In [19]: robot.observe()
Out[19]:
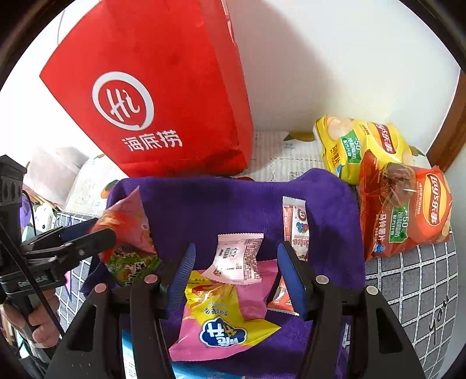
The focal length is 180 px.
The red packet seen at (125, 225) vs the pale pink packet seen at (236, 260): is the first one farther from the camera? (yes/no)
Yes.
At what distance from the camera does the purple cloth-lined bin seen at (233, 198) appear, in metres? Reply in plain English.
About 0.213 meters from the camera.
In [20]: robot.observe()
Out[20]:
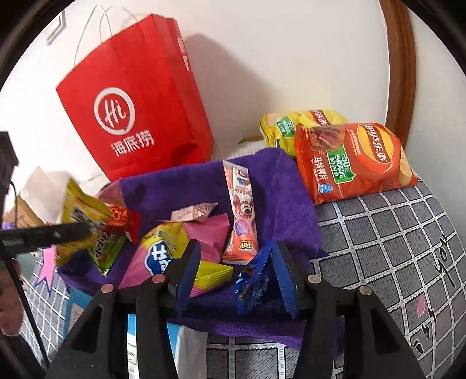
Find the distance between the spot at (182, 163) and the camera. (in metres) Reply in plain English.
I'd say 0.285 meters.
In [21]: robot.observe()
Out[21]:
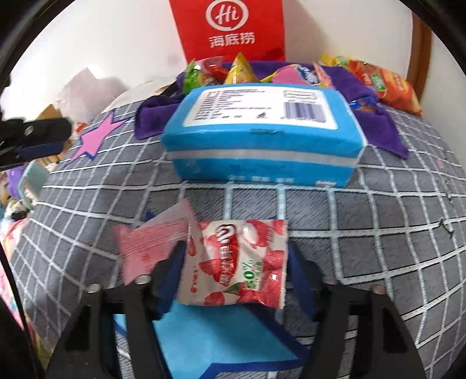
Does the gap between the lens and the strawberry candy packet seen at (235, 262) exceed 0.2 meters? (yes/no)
No.
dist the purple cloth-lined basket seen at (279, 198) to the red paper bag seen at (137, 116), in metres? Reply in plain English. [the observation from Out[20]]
roughly 0.231 meters
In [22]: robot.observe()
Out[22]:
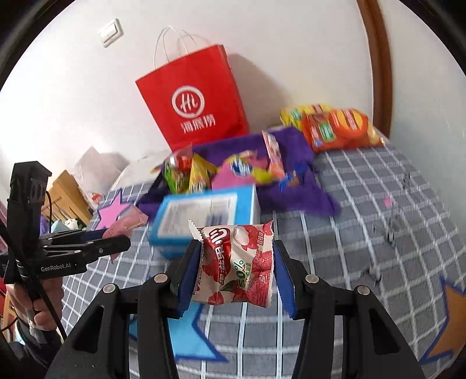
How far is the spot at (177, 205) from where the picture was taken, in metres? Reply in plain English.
The depth is 0.262 meters.
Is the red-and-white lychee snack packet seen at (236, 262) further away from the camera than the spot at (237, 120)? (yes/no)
No.
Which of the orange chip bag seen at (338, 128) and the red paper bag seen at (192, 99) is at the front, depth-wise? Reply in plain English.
That's the orange chip bag.
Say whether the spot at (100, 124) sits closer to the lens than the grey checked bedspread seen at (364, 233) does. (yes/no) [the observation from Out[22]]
No.
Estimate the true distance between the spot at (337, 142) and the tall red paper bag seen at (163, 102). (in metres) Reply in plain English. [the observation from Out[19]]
About 0.207 meters apart.
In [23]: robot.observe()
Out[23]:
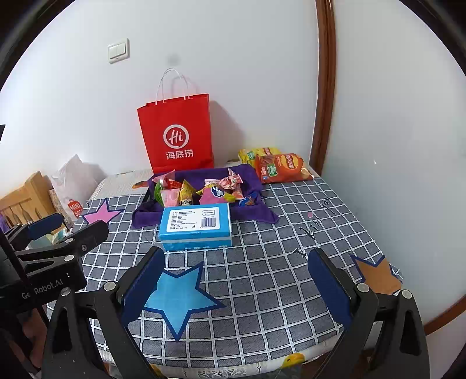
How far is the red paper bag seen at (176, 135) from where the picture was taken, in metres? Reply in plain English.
Approximately 0.527 meters.
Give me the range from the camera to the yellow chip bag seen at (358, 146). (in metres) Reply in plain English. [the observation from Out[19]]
0.181 meters or so.
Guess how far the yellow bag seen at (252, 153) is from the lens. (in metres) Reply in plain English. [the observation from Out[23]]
I'd estimate 0.643 meters.
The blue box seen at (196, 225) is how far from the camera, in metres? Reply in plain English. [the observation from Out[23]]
About 0.364 meters.
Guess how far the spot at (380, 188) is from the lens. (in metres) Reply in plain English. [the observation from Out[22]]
Close to 0.240 meters.
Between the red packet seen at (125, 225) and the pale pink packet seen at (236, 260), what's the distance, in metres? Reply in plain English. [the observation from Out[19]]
approx 0.144 meters
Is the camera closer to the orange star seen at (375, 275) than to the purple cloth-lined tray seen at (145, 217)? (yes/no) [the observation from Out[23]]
Yes.
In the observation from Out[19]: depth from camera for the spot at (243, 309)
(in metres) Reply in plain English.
0.144 meters, roughly.
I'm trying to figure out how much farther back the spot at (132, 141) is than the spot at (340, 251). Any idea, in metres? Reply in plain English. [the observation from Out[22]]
Roughly 0.389 meters.
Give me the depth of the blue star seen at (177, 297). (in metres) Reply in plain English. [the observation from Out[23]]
I'd say 0.287 meters.
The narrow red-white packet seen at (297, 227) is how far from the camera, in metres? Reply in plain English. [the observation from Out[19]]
Close to 0.167 meters.
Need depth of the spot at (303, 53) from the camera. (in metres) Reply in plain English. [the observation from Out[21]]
0.347 meters.
